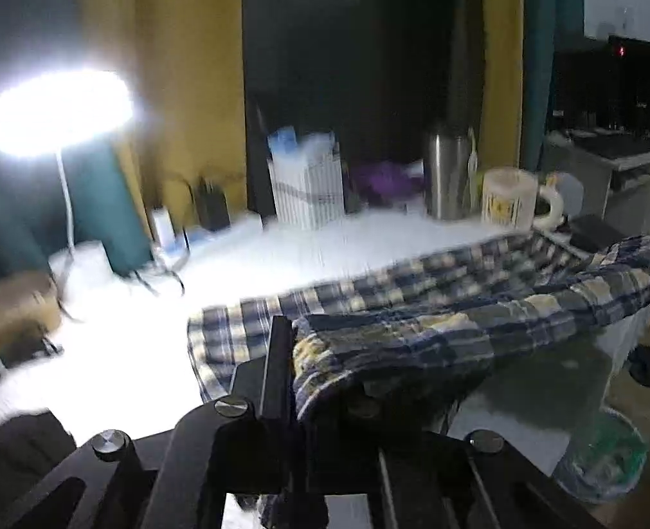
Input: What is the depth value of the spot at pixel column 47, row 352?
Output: That's 39.6 centimeters.
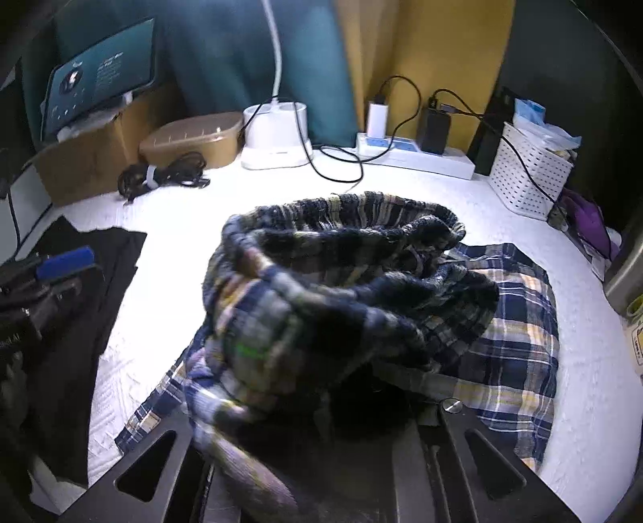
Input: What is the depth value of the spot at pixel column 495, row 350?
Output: That's 11.2 centimeters.
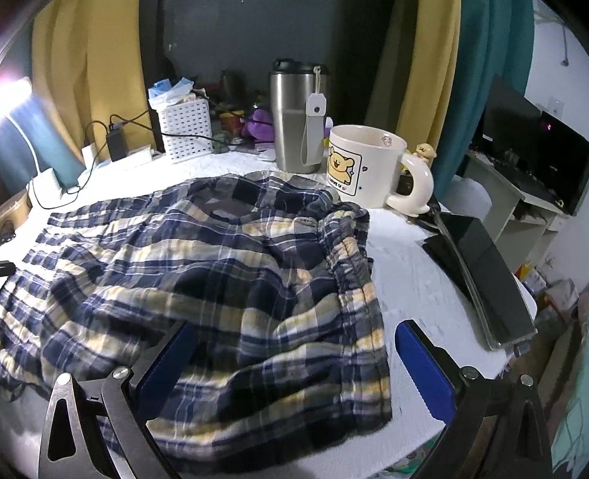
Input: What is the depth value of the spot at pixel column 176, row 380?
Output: That's 7.7 centimeters.
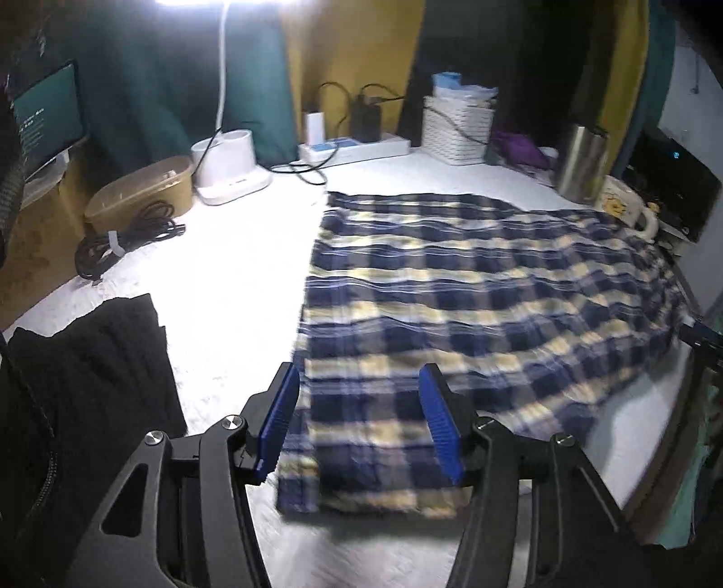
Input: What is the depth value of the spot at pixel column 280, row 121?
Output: That's 33.4 centimeters.
